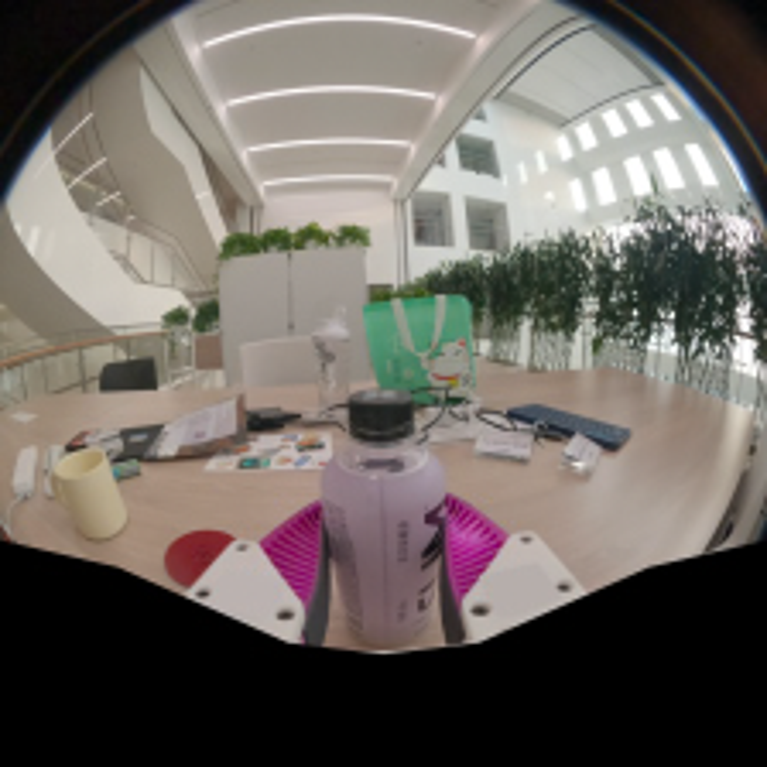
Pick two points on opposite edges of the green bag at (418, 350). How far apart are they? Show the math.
True size ≈ 24.6 cm
Edge pixels: (370, 354), (472, 346)
Size in the image = √((472 − 370)² + (354 − 346)²) = 102 px
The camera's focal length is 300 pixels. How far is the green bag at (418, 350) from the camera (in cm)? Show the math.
Distance from the camera = focal length × true size / size in the image = 300 × 24.6 / 102 = 72.4 cm
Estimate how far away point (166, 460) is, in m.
0.40
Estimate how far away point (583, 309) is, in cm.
262.2
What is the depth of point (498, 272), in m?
3.80
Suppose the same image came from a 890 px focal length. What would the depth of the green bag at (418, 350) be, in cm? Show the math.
Distance from the camera = focal length × true size / size in the image = 890 × 24.6 / 102 = 214.6 cm
